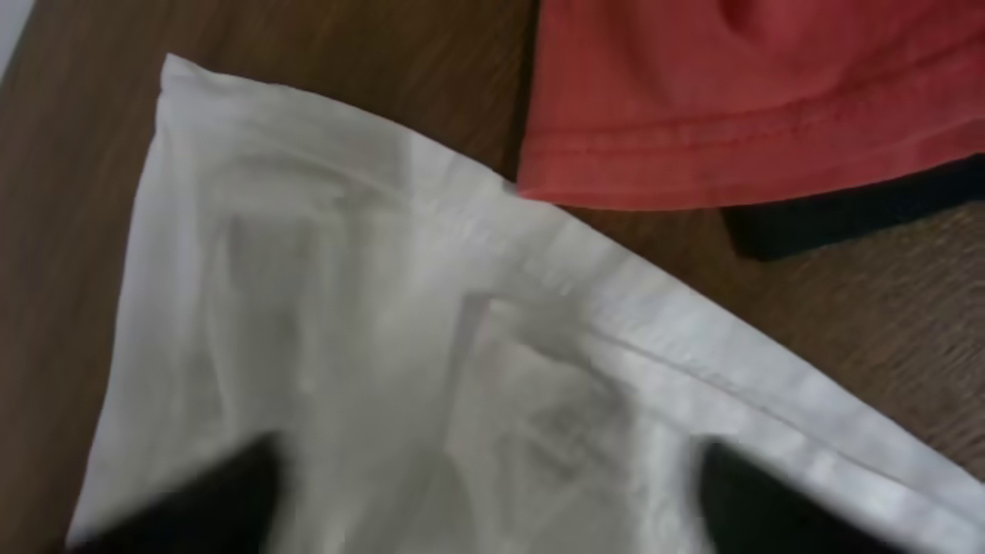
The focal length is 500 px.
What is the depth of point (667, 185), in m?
0.114
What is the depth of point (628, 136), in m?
0.117
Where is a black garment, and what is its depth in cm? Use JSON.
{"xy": [785, 228], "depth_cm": 10.9}
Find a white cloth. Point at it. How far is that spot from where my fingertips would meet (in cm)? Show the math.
Where the fingertips would meet: at (486, 458), depth: about 9.5 cm
White cloth: at (327, 236), depth: about 16.2 cm
Ahead = object depth - fingertip depth = 16.2 - 9.5 = 6.7 cm
Right of the fingertips: about -5.2 cm
Down from the fingertips: about -4.7 cm
Straight-line distance = sqrt(ahead^2 + right^2 + down^2) = sqrt(6.7^2 + (-5.2)^2 + (-4.7)^2) = 9.7 cm
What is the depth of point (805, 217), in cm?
10.7
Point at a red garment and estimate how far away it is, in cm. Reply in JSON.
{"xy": [716, 102], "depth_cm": 11.0}
